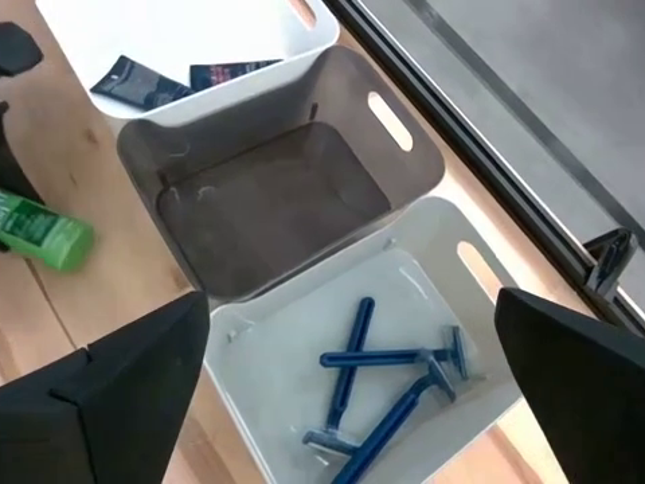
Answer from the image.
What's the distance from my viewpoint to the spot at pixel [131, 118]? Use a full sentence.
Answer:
In this image, the depth of the spot at pixel [131, 118] is roughly 0.281 m.
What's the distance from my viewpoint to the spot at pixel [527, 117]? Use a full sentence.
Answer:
In this image, the depth of the spot at pixel [527, 117] is roughly 1.675 m.
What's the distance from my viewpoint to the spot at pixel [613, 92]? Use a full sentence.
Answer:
In this image, the depth of the spot at pixel [613, 92] is roughly 1.830 m.
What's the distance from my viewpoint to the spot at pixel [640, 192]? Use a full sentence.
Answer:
In this image, the depth of the spot at pixel [640, 192] is roughly 1.643 m.
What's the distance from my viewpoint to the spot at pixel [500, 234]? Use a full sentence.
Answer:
In this image, the depth of the spot at pixel [500, 234] is roughly 0.398 m.
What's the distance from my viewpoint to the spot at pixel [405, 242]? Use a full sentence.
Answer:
In this image, the depth of the spot at pixel [405, 242] is roughly 0.359 m.
